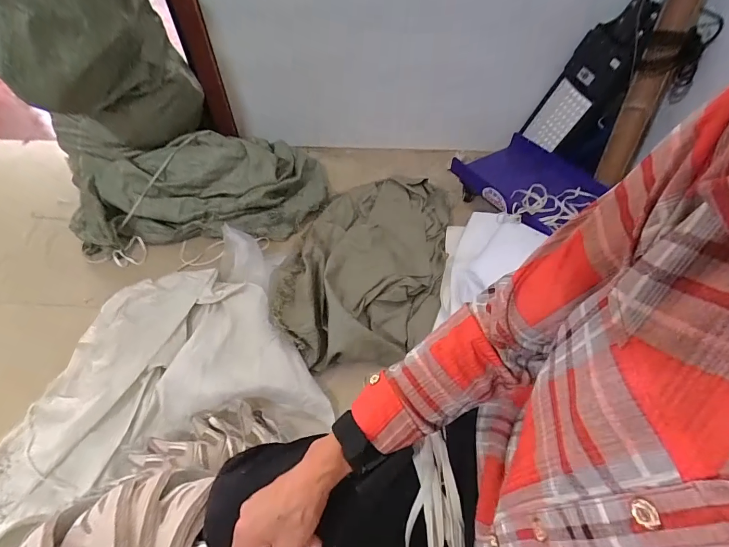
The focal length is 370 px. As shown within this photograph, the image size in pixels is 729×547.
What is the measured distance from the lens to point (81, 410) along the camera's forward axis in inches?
29.81

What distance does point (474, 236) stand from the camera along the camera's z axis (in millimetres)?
1074

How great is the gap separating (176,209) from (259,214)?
22.7 centimetres

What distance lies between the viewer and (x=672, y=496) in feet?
0.55

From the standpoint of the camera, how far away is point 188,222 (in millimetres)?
1086

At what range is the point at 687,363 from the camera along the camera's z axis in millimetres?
167

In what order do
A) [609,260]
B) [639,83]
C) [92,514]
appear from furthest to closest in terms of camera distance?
[639,83], [92,514], [609,260]

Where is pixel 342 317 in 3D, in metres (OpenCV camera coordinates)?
(-0.047, 0.095, 0.799)

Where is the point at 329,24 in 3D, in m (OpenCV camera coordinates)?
(-0.059, -0.415, 0.617)

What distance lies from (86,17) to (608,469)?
3.697 ft

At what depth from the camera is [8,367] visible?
0.94 meters

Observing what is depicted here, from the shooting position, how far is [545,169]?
4.035 feet

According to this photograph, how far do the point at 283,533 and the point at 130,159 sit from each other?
115.4cm

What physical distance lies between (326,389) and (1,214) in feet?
3.98

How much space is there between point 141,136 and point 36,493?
923mm

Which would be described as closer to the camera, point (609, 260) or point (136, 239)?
point (609, 260)

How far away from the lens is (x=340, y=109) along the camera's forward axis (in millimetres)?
1117

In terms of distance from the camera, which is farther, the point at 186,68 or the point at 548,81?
the point at 548,81

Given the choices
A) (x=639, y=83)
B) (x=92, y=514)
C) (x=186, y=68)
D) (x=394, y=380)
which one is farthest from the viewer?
(x=186, y=68)

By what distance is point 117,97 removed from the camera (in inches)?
39.43

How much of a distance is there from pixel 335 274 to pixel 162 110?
0.71m

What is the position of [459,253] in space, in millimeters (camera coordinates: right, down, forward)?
(272, -57, 1058)
